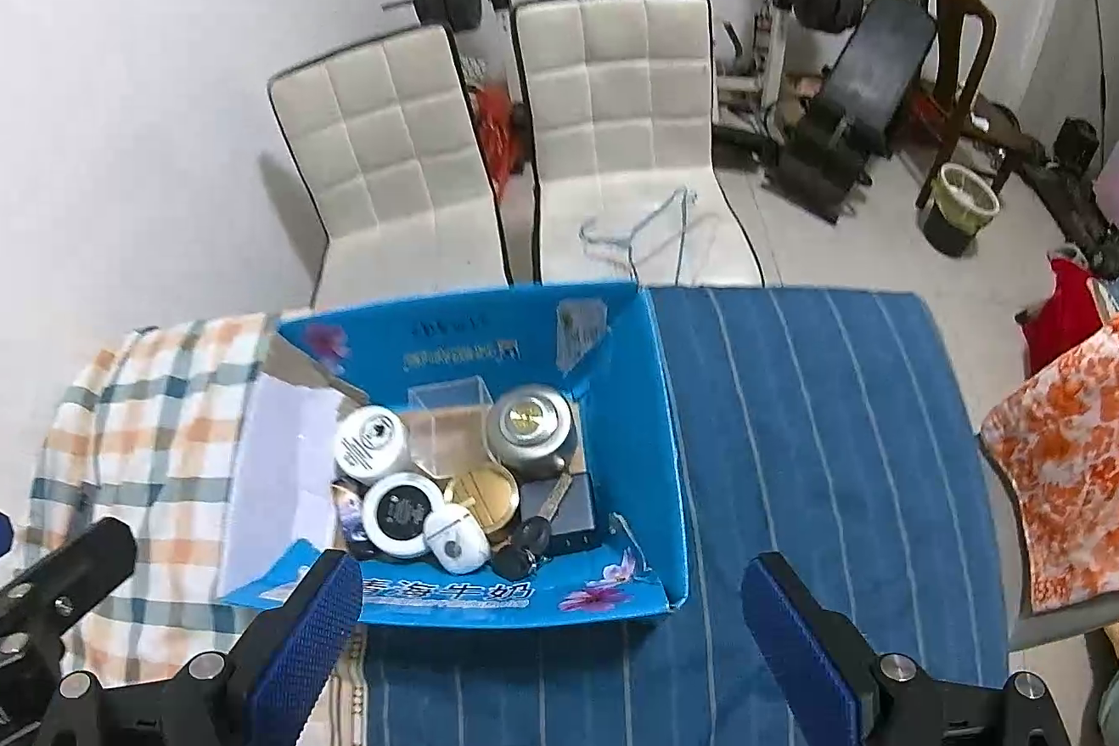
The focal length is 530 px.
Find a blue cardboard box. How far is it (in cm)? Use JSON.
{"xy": [469, 601], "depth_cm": 33.6}
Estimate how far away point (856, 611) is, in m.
0.360
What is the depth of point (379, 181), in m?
1.011
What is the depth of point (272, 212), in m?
1.082
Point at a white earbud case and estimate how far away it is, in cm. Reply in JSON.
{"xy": [457, 537], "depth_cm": 37.8}
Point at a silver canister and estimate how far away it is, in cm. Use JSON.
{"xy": [529, 426], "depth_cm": 40.4}
